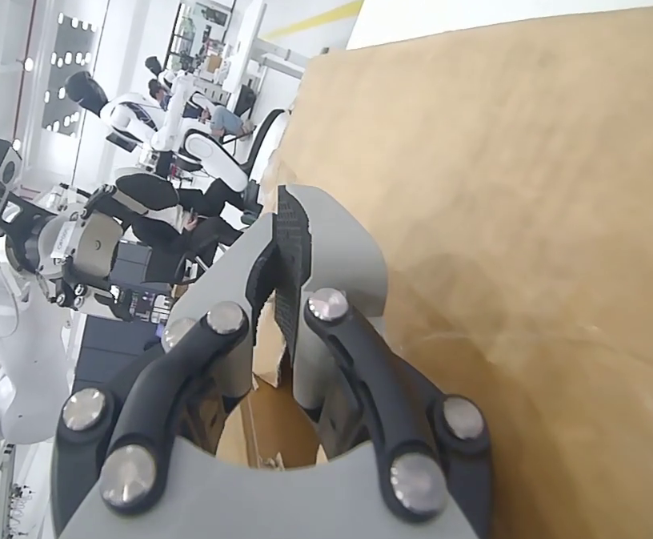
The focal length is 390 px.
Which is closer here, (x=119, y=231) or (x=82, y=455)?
(x=82, y=455)

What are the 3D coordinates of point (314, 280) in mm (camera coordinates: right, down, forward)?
(-4, 3, 96)

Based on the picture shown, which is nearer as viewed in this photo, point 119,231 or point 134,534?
point 134,534

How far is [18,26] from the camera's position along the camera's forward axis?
17.254 ft

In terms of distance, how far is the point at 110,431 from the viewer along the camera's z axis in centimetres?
6.6

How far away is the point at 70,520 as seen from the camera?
0.184ft

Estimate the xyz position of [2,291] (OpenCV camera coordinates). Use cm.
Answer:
(-33.8, 2.7, 36.4)

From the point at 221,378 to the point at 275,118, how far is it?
2280 millimetres

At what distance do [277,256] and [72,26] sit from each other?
835.0cm

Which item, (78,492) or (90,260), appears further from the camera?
(90,260)

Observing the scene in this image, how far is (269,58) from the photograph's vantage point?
84.85 inches

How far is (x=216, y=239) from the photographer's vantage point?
236.7 cm

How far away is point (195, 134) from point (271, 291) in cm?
220.9

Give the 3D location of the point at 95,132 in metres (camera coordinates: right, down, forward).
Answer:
(-4.288, -2.489, 6.352)

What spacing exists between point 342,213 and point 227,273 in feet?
0.119

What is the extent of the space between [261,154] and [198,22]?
17.868 ft

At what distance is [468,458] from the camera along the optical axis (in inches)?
2.81

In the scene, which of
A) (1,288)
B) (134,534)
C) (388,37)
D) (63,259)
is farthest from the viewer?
(388,37)

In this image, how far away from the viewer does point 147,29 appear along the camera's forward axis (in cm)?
594.7

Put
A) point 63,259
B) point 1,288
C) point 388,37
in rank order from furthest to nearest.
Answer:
point 388,37, point 1,288, point 63,259

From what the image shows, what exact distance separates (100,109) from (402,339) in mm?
2367

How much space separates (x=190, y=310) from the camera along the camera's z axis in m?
0.089

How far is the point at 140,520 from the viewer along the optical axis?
0.054 m
